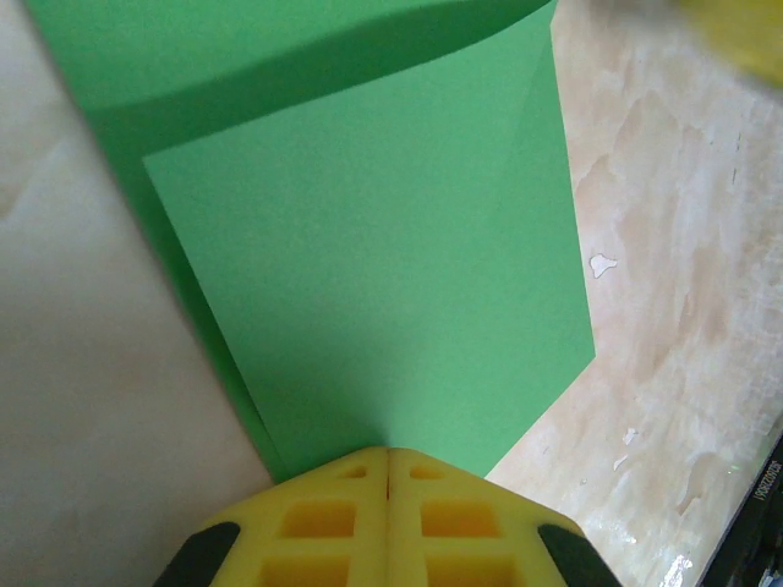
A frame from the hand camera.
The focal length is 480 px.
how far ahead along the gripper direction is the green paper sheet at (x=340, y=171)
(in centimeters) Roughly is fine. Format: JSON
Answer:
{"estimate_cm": 1}
